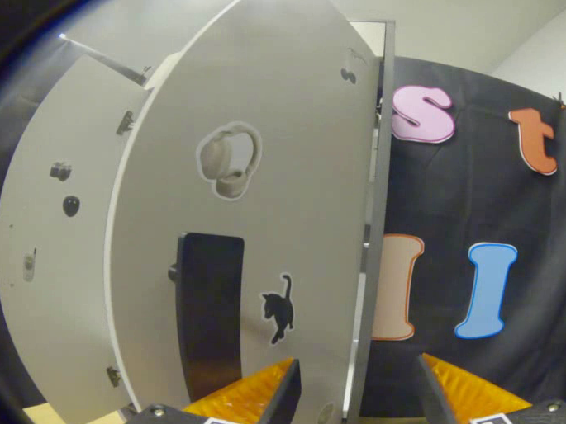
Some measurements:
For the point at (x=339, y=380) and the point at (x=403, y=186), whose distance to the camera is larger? The point at (x=403, y=186).
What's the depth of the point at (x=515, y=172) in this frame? Approximately 533 mm.
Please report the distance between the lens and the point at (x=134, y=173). Approximately 125 mm.
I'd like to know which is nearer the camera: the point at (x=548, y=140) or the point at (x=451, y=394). The point at (x=451, y=394).
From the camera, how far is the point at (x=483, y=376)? Approximately 472 mm.
